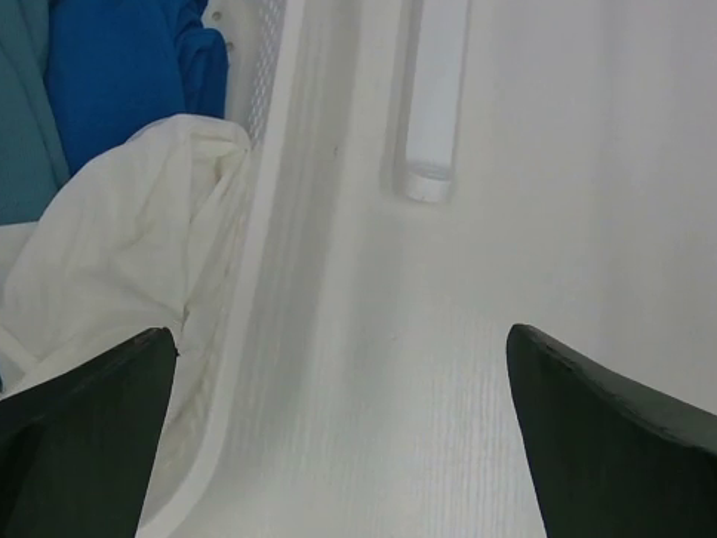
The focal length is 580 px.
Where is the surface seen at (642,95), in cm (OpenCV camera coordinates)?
(19.1, -11.7, 39.6)

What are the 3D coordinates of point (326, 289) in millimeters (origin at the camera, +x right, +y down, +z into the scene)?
(-19, 12, 340)

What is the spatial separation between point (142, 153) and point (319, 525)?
0.220m

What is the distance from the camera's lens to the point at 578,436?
0.352ft

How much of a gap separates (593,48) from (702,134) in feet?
0.314

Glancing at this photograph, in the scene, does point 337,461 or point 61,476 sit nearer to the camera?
point 61,476

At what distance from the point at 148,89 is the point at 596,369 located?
0.847 ft

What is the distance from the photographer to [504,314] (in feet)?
1.177

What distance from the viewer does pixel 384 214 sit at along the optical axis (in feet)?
1.156

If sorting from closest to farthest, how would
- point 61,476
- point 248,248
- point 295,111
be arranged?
point 61,476, point 248,248, point 295,111

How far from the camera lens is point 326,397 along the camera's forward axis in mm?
333

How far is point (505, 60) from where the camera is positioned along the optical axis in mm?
380

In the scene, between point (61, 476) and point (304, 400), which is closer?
point (61, 476)

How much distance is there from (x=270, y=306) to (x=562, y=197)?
0.198 metres

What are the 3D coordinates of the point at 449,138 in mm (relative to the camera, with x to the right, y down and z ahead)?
(54, -77, 345)

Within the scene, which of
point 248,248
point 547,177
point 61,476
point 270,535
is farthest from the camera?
point 547,177

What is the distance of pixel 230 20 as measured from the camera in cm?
34.1

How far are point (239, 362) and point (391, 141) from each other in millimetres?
180

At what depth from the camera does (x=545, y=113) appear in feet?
1.249

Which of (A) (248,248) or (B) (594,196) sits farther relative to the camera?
(B) (594,196)

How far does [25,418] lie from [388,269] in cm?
27.3

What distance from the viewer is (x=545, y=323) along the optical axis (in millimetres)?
363

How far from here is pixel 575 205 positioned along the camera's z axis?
377 millimetres
